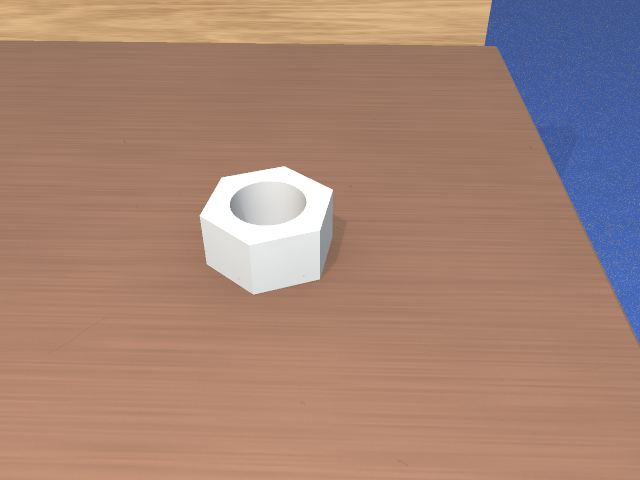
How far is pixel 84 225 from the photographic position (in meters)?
0.230

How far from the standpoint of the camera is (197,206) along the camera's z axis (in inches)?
9.42

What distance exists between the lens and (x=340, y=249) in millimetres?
220

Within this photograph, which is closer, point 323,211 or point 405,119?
point 323,211

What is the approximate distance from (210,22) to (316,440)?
13.64 inches

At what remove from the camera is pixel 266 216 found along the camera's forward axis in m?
0.225

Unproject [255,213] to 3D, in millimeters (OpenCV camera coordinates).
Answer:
(-22, -9, 222)

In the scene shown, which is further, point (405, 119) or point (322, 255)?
point (405, 119)

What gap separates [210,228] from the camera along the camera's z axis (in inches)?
7.86

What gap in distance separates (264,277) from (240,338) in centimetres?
2.1

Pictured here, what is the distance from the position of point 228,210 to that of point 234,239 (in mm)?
14

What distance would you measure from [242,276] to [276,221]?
3.2 centimetres

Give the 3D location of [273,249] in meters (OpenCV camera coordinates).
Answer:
(-0.014, 0.003, 0.193)

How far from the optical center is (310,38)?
0.440 m

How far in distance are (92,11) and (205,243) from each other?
0.299 metres

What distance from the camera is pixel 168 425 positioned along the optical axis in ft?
0.539

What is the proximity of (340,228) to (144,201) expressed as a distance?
0.075 meters

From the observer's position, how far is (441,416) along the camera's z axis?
16.6 cm

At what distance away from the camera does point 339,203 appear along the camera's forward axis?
24.1 cm

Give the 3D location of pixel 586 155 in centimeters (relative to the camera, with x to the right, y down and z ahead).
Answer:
(74.4, -23.6, 178.6)

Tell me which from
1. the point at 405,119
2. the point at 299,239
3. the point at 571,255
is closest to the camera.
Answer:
the point at 299,239

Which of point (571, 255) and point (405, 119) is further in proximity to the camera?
point (405, 119)

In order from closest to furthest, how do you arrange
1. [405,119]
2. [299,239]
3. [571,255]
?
[299,239] < [571,255] < [405,119]
